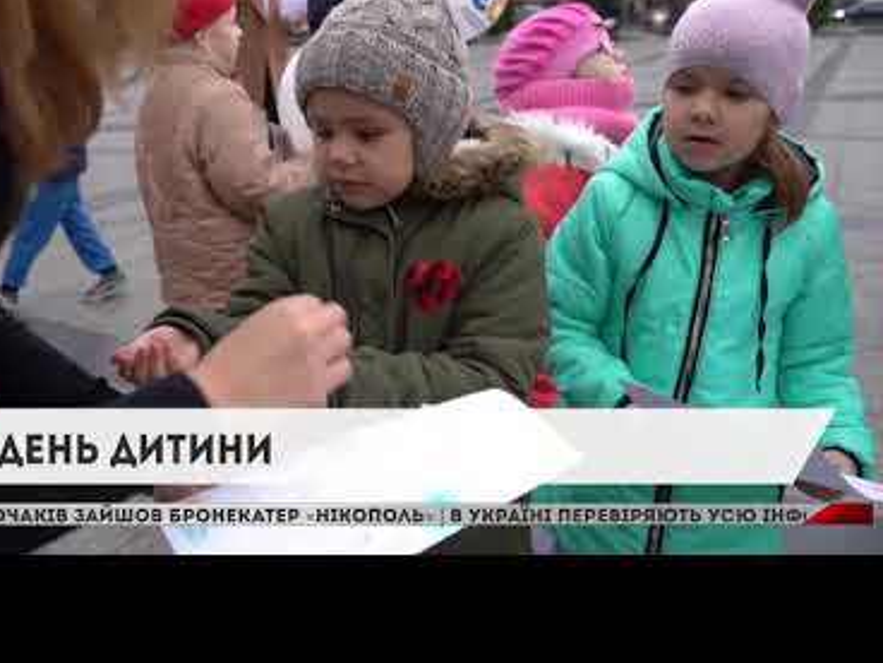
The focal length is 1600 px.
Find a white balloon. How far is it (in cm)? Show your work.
Pixel: (293, 111)
Opposite edges: (289, 61), (301, 152)
Size in the image = √((301 - 289)² + (152 - 61)²) = 92 px
Physical size ≈ 13.5 cm
Depth = focal length · physical size / size in the image = 1600 · 13.5 / 92 = 234.8 cm
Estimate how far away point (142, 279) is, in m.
2.301
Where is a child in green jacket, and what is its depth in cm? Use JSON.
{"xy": [394, 214], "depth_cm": 205.1}
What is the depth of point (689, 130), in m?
2.163
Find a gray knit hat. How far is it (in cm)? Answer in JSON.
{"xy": [397, 54], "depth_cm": 200.0}
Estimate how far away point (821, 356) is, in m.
2.153
